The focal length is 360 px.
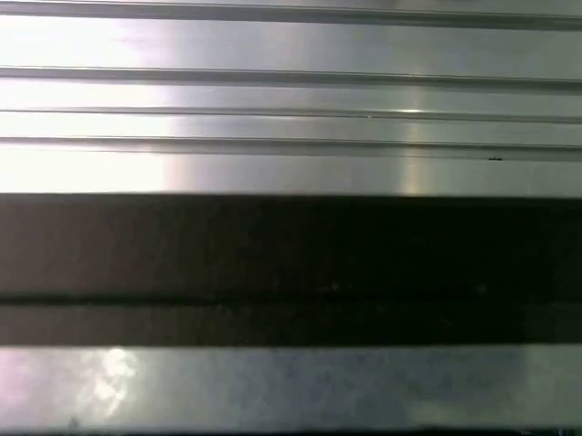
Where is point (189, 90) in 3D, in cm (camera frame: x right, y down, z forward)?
(-5.7, -7.2, 20.5)

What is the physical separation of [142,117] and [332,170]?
113 millimetres

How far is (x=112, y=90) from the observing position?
0.204m

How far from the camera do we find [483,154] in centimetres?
21.6

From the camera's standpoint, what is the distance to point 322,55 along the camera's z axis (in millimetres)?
208

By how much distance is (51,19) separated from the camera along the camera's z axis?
8.05 inches

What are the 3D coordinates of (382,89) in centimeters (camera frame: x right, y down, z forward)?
(5.3, -7.4, 21.0)

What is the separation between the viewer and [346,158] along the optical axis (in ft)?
0.703

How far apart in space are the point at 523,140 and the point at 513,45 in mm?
56

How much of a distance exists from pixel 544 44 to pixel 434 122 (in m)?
0.081

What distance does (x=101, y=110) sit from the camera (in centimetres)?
20.4

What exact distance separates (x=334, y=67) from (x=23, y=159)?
0.184m

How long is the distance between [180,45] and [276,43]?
0.179ft

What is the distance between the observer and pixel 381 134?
0.209 meters

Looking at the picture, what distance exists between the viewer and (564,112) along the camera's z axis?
0.214 metres

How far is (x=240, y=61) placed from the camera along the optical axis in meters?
0.206

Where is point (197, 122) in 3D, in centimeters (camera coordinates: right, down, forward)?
(-5.3, -5.5, 20.6)

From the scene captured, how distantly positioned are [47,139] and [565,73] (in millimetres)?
302
